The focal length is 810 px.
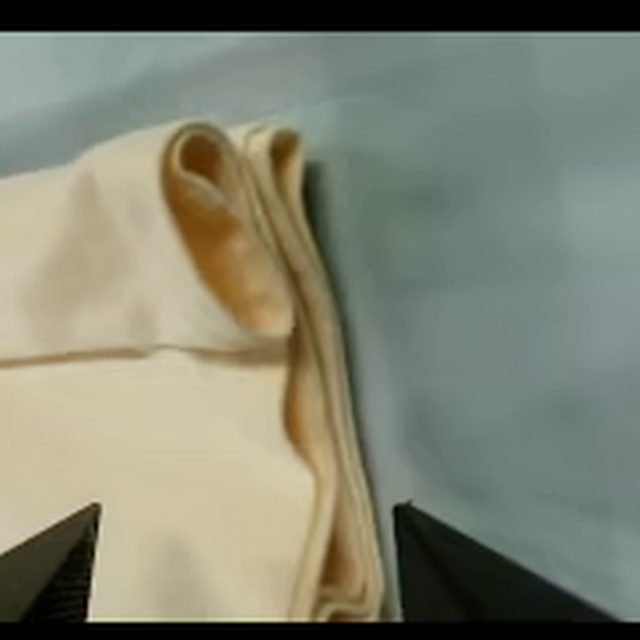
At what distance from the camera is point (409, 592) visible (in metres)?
0.182

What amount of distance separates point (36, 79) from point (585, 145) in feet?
0.447

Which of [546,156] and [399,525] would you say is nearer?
[546,156]

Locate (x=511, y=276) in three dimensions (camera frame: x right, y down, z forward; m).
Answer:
(0.032, -0.007, 0.141)

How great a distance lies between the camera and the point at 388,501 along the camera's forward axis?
17.2 cm

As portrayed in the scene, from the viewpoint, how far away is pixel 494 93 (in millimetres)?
135

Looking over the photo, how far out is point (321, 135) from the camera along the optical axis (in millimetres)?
156

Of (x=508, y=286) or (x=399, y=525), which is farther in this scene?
(x=399, y=525)

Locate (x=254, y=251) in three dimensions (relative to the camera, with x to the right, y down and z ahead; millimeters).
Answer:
(-13, -13, 156)

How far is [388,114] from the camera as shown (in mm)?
146

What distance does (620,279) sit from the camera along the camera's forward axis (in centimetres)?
13.1

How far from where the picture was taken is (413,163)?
0.479 feet

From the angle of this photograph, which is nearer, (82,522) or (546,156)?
(546,156)

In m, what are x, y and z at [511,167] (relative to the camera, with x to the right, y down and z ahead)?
(0.031, -0.025, 0.136)

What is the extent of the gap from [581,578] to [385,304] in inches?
2.42

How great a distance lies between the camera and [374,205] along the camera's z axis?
153 mm

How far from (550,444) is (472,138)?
55 mm

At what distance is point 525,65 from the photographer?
131mm

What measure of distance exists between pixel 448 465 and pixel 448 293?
0.115 feet

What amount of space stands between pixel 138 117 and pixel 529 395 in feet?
0.346
